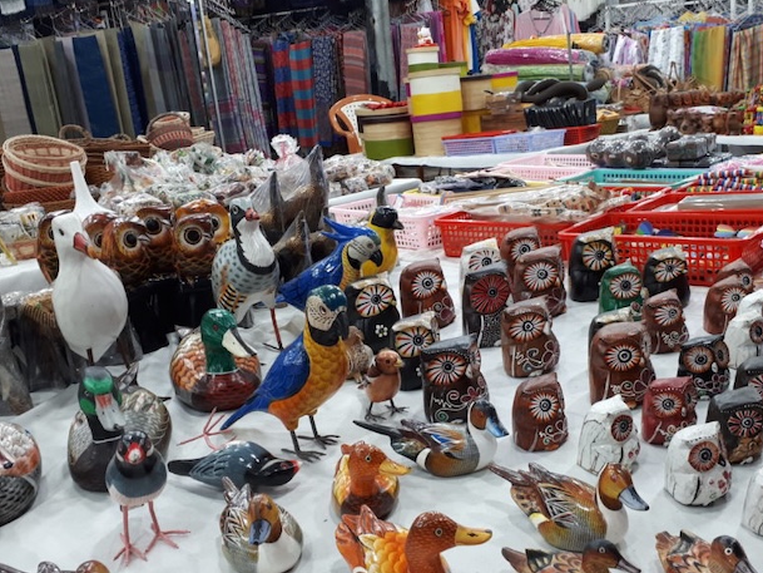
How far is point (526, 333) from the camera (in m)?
0.979
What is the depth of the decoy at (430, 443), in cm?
74.2
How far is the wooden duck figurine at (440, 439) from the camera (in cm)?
74.2
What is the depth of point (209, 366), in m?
1.069
